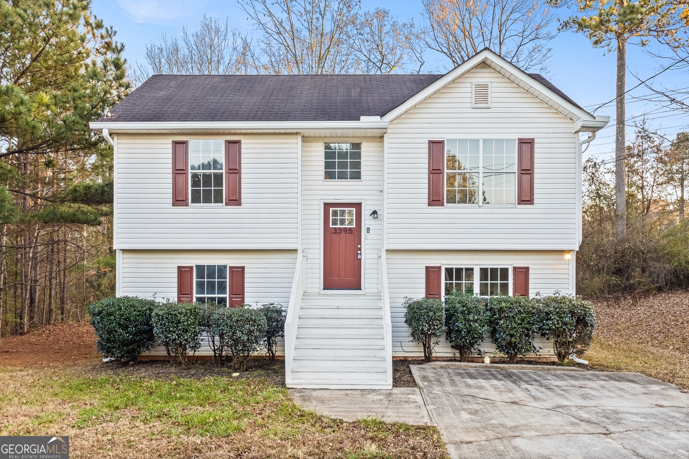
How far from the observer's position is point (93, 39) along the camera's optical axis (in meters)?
11.4

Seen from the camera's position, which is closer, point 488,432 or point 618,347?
point 488,432

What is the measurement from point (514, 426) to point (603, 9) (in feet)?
53.5

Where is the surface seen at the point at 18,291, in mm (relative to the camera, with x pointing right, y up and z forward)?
(-12036, -2283, 14906)

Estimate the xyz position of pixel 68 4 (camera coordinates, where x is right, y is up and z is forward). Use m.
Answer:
(-6.20, 5.07, 9.06)

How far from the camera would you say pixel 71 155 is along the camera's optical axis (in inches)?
524

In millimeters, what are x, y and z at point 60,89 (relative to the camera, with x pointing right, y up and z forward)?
(-7904, 3896, 11242)

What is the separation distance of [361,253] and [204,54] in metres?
14.0

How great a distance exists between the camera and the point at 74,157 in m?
13.5

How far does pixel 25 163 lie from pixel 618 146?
66.2 feet

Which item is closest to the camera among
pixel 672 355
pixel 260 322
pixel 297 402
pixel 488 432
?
pixel 488 432

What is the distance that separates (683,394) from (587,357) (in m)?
2.71

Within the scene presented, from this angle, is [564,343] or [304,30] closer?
[564,343]

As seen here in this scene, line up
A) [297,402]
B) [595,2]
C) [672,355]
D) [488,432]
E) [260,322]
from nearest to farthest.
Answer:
1. [488,432]
2. [297,402]
3. [260,322]
4. [672,355]
5. [595,2]

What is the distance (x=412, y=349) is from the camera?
28.0 ft

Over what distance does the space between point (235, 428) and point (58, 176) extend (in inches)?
529

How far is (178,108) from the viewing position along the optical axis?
29.5 ft

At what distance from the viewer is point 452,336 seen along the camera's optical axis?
8023 millimetres

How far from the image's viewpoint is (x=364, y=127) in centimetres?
821

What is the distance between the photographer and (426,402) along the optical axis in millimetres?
5727

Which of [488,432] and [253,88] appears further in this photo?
[253,88]

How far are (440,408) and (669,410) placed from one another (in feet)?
10.2

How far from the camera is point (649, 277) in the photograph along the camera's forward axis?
14.0m
